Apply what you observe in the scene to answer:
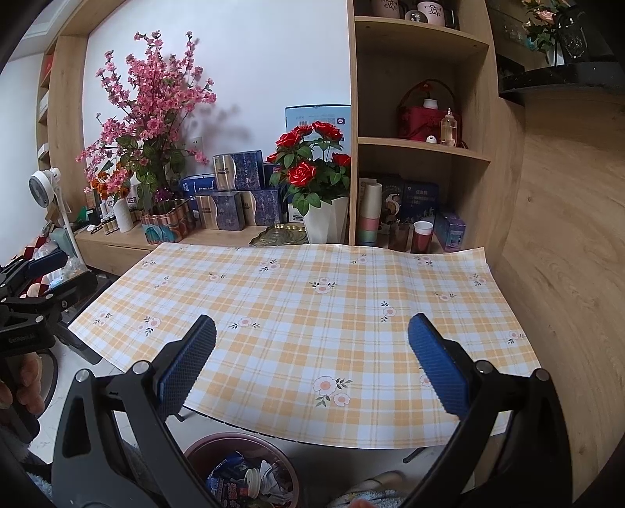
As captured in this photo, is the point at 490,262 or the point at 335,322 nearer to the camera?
the point at 335,322

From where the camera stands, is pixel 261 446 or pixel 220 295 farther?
pixel 220 295

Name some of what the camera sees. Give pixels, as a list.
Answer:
- bin [242, 469]

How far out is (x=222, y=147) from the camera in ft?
3.48

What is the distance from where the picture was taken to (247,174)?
3.020 feet

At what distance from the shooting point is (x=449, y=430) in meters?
0.25

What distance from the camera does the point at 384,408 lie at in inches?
12.31

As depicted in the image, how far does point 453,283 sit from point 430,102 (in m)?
0.63

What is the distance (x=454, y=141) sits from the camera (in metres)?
0.62

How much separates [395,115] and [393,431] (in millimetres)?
982

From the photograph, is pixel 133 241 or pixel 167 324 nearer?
pixel 167 324

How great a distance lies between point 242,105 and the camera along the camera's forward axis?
0.94 meters

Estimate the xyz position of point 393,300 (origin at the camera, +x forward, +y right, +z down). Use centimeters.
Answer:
(54.7, 19.2, 12.0)

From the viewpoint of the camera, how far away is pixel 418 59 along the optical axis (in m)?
0.66

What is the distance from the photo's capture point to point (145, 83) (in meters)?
0.70

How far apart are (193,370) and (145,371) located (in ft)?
0.08

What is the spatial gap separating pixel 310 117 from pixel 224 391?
926 mm

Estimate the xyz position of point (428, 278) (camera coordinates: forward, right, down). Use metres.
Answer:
(0.622, 0.325, 0.077)
